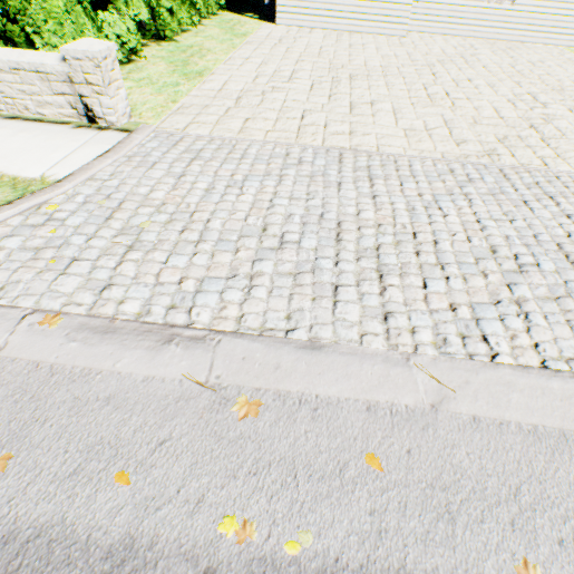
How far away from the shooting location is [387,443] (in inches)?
79.7

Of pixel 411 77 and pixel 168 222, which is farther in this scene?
pixel 411 77

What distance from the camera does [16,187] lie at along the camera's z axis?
3604 mm

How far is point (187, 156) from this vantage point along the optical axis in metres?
4.31

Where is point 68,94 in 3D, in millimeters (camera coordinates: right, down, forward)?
(-2734, -2445, 4548)

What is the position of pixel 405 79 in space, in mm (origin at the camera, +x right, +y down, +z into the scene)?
(2566, -4495, 7237)

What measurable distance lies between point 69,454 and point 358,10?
42.5 feet

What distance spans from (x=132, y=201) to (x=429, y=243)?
2895 mm

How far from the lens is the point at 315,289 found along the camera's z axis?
2.81 m

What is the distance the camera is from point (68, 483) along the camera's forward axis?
1911 millimetres

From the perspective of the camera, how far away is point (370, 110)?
5.80 m

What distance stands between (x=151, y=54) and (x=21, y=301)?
7.30 metres

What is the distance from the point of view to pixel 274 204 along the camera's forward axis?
3584 mm

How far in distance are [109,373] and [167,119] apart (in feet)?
13.7

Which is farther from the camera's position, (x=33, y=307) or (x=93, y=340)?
(x=33, y=307)

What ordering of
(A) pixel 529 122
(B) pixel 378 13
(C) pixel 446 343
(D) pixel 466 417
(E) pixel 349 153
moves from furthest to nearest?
(B) pixel 378 13 > (A) pixel 529 122 > (E) pixel 349 153 > (C) pixel 446 343 > (D) pixel 466 417

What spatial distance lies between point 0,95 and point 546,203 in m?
6.85

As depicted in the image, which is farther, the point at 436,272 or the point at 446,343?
the point at 436,272

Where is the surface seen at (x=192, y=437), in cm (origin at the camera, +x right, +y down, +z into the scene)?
(-51, 81, 206)

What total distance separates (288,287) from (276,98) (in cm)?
459

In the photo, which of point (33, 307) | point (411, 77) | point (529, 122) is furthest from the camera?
point (411, 77)

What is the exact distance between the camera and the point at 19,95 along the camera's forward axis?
4.65 meters

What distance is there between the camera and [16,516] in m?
1.82
